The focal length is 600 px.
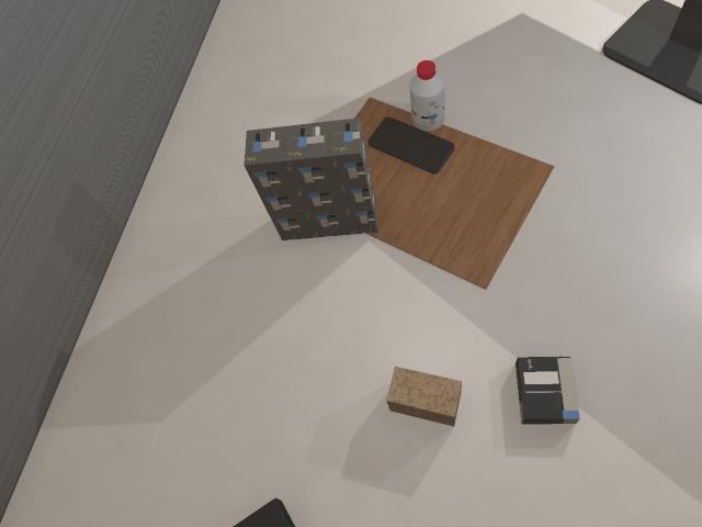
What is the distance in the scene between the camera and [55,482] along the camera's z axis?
34.14 inches

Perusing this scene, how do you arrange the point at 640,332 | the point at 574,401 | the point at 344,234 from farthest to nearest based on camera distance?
1. the point at 344,234
2. the point at 640,332
3. the point at 574,401

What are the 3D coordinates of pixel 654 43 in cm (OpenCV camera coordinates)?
(53.8, -39.0, 105.9)

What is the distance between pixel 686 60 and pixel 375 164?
0.565 meters

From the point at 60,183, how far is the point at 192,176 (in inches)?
9.62

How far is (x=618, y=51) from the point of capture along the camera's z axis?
1.063m

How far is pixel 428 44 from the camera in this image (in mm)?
1148

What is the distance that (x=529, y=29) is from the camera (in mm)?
1129

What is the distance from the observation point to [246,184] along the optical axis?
1060 mm

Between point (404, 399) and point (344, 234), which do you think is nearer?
point (404, 399)

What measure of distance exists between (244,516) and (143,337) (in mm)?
326

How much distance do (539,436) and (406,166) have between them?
19.04 inches

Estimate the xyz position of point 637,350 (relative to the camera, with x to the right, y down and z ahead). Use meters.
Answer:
(0.400, 0.122, 0.833)

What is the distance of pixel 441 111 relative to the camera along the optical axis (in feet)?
3.355

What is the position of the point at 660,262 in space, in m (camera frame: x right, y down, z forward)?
(0.460, -0.001, 0.885)

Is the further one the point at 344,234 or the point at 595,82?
the point at 595,82

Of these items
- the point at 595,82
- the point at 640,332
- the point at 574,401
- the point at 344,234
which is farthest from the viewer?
the point at 595,82

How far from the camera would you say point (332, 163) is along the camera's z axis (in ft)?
2.643

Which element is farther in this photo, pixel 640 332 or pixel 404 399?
pixel 640 332

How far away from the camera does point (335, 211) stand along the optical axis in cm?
91.4

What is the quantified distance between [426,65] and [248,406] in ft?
1.966

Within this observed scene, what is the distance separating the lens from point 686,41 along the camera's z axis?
1.038 metres

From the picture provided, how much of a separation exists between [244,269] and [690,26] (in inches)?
33.78
